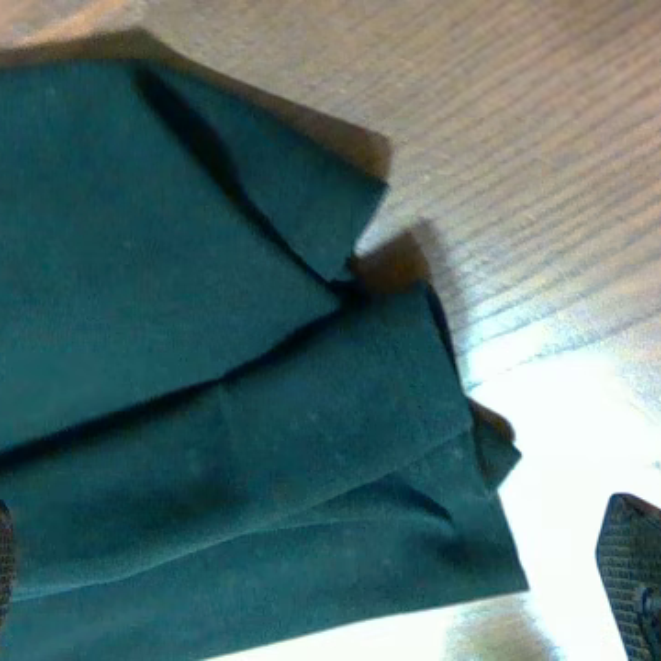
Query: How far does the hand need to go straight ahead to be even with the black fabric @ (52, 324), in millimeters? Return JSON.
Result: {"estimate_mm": 134}
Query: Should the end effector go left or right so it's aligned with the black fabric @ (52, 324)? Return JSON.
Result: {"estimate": "left"}
